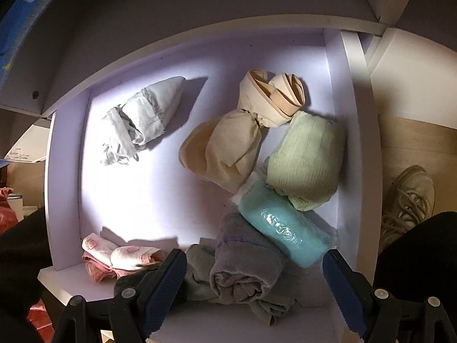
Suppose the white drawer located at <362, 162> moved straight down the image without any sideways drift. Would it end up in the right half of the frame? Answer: yes
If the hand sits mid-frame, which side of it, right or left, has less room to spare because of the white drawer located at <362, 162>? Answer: right
